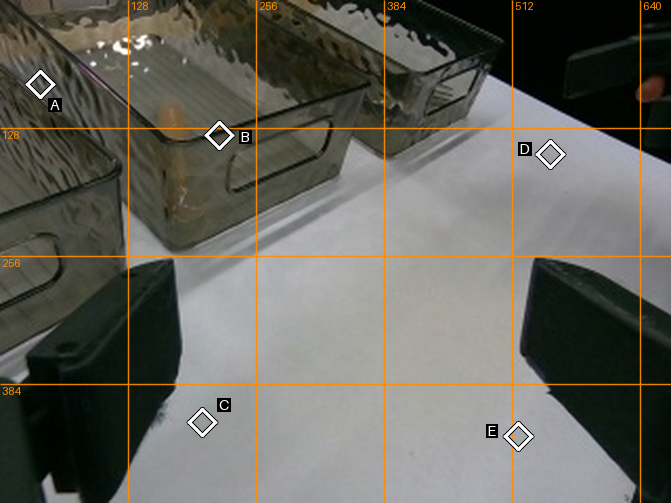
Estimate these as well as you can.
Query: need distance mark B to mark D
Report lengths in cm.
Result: Roughly 36.1 cm
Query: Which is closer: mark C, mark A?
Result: Mark C
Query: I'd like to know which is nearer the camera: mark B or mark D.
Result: Mark B
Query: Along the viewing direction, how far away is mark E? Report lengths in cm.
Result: Roughly 23.2 cm
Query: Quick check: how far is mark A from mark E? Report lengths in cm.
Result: Roughly 35.3 cm
